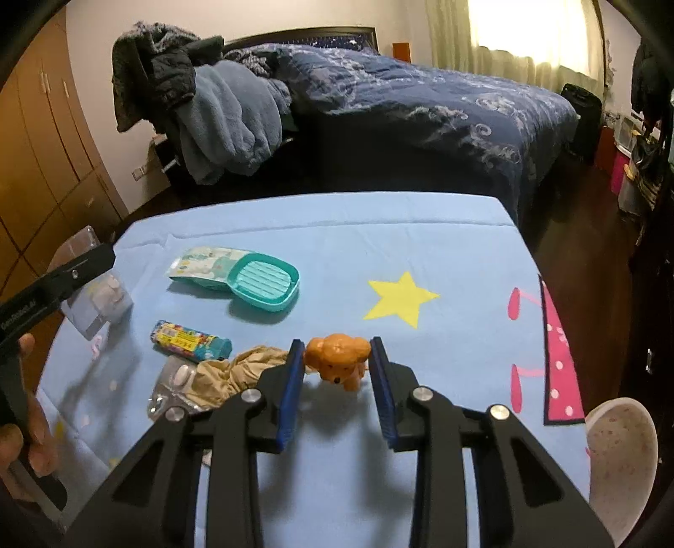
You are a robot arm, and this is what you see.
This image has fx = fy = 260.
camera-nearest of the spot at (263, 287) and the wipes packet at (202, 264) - The spot at (263, 287).
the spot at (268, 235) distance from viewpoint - 249 mm.
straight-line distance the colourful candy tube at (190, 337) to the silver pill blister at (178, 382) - 34 mm.
